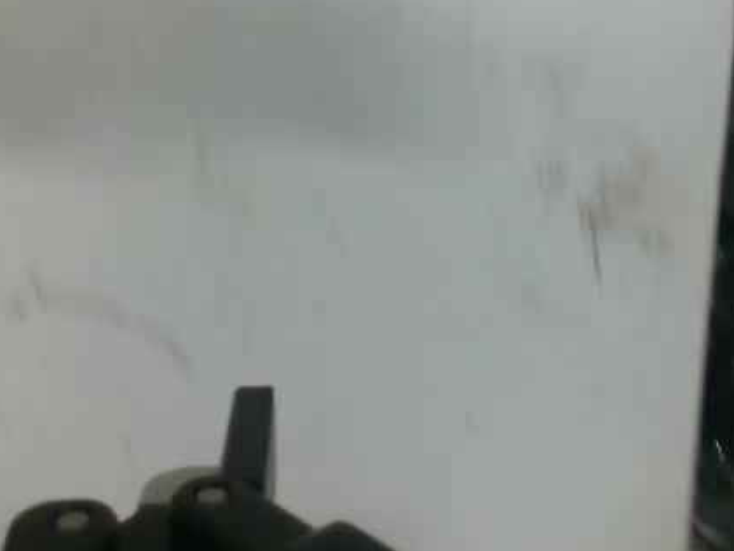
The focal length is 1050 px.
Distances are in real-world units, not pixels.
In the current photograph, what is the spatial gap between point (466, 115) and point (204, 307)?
9.8cm

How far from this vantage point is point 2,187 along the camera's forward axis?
0.988 feet

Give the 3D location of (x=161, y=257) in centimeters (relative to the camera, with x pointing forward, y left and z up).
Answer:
(30.9, 6.1, 0.5)

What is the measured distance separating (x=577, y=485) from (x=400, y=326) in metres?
0.075

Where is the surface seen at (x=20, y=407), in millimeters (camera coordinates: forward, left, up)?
(306, 101, -38)

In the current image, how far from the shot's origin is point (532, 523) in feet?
1.088

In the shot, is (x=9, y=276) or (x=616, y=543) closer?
(x=9, y=276)

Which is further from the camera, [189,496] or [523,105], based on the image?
[523,105]

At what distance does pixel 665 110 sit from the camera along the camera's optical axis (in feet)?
1.085

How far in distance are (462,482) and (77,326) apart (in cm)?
12.5

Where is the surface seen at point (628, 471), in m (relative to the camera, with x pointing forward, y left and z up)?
(0.336, -0.081, -0.061)

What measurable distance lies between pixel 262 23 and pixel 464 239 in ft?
0.293

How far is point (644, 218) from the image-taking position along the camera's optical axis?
1.089 ft

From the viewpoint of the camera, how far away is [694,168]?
0.334m

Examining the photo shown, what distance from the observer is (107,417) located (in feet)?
1.016

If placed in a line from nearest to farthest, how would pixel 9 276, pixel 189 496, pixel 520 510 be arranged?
1. pixel 189 496
2. pixel 9 276
3. pixel 520 510

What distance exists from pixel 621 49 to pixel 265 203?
0.120 m

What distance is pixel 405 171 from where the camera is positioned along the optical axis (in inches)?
12.56

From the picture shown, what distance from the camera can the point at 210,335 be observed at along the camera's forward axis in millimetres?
313

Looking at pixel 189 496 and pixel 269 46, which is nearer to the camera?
pixel 189 496

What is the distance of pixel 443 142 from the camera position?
0.320 meters

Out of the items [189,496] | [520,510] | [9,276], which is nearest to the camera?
[189,496]

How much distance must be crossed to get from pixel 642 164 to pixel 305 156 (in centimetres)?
10.5
